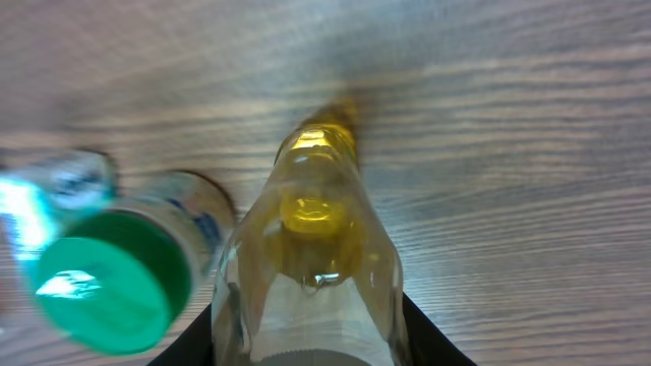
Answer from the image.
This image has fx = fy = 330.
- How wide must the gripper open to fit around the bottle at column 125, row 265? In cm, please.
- Just about 5.8 cm.
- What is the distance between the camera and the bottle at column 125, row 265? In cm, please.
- Roughly 13.6 cm from the viewpoint.
